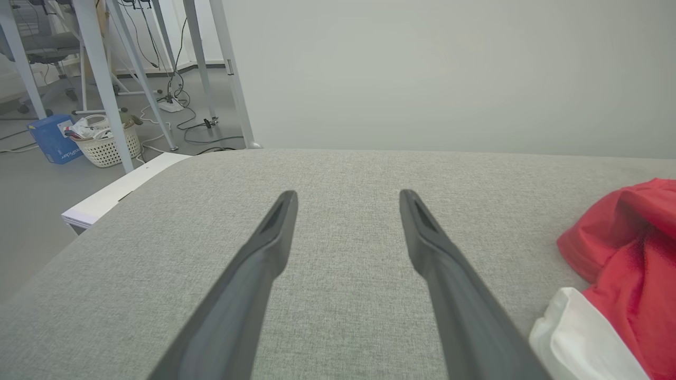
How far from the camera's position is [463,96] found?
1.779ft

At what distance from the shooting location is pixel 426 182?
30.9 centimetres

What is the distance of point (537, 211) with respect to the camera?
0.848ft

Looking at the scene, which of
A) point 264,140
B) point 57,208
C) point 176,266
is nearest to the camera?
point 176,266

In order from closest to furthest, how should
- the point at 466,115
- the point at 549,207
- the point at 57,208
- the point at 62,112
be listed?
the point at 549,207 → the point at 466,115 → the point at 57,208 → the point at 62,112

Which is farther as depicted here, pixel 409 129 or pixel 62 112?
pixel 62 112

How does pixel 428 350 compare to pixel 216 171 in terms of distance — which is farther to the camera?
pixel 216 171

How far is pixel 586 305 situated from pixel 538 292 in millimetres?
42

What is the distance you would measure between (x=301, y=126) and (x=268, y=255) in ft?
1.980

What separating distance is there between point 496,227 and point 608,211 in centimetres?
8.0

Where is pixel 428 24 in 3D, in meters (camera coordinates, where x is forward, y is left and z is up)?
(0.479, -0.170, 0.298)

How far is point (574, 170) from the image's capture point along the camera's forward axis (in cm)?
33.3

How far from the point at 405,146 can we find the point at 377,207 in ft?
1.297

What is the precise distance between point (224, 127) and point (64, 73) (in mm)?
1584

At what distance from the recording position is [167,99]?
1.816 metres

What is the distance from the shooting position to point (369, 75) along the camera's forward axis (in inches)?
21.74

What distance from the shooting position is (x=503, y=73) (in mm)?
504

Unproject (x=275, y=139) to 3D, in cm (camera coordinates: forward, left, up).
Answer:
(68.8, 16.5, 11.4)

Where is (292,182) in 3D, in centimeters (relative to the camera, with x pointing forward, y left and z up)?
(32.1, 5.6, -0.2)

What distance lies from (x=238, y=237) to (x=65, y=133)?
4.407 ft

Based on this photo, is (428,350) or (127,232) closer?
(428,350)

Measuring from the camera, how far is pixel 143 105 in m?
1.886

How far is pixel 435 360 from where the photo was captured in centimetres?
15.7
